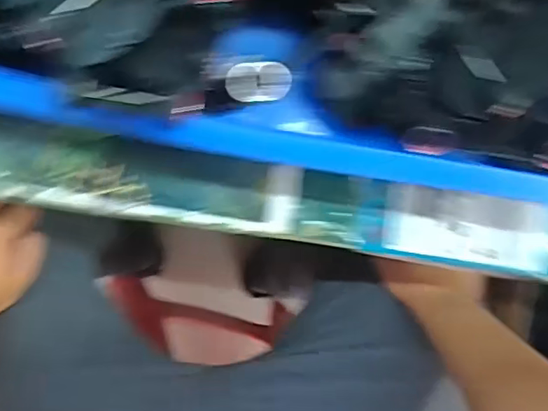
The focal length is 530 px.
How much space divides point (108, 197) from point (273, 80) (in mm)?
132

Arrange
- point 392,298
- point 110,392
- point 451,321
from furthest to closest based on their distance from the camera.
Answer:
point 392,298 → point 451,321 → point 110,392

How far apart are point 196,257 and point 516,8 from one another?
0.774 metres

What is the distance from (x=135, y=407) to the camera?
17.40 inches

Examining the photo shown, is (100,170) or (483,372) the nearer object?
(100,170)

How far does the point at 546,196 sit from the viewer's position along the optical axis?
349 millimetres

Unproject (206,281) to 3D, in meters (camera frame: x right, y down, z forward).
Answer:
(-0.128, 0.142, 0.995)

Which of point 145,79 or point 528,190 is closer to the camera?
point 145,79

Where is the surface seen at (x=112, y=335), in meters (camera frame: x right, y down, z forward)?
(-0.139, 0.111, 0.451)

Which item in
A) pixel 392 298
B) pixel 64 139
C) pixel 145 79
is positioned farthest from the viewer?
pixel 392 298

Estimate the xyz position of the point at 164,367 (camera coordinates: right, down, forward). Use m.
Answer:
(-0.094, 0.137, 0.454)

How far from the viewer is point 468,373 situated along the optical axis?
45.7 cm

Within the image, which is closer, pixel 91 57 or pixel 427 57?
pixel 91 57

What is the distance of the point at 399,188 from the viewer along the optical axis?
37.3 centimetres

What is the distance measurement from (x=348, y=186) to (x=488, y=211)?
99 mm

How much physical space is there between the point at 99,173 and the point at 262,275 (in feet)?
2.140

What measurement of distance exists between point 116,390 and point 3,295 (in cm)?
14.0

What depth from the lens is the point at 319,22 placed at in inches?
12.22

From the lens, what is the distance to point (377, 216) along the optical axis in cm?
37.1

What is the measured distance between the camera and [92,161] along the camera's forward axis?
0.333 meters

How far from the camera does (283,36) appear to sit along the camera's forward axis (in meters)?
0.323

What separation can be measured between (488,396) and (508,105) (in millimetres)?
231

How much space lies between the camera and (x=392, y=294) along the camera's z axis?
55.3cm
